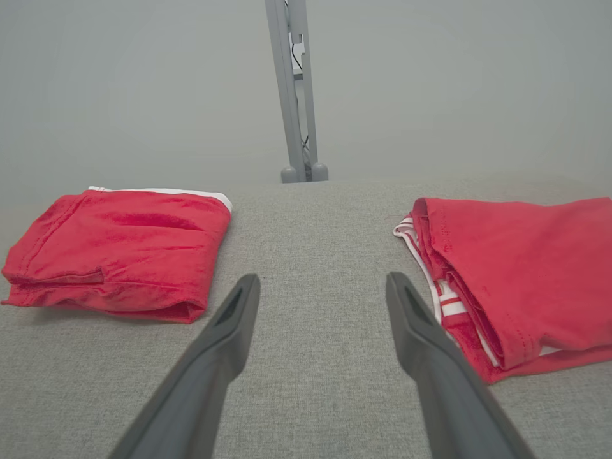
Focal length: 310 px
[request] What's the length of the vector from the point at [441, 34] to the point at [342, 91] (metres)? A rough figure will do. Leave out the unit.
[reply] 0.21
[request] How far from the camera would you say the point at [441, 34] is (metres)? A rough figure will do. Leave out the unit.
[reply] 0.58
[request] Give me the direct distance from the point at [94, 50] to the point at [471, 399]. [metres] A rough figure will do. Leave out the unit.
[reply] 0.79
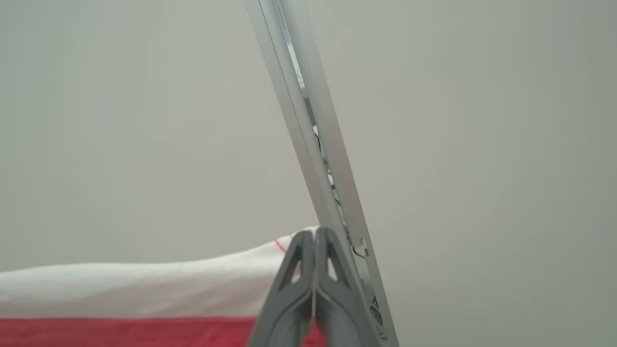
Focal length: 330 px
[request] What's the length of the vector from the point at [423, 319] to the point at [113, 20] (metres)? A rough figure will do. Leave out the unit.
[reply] 0.66
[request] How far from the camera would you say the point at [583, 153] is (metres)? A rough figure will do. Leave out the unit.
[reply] 0.43
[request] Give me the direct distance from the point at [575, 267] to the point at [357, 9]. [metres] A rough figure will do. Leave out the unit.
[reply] 0.50
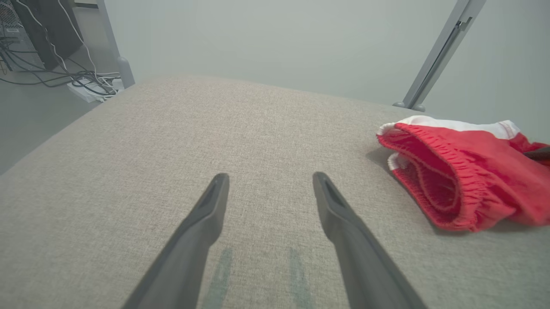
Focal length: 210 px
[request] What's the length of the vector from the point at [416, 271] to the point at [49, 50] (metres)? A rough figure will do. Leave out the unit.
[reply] 1.60
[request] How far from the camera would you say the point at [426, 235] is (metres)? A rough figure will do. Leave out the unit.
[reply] 0.17
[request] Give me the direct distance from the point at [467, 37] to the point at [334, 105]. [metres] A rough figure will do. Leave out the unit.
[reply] 0.52
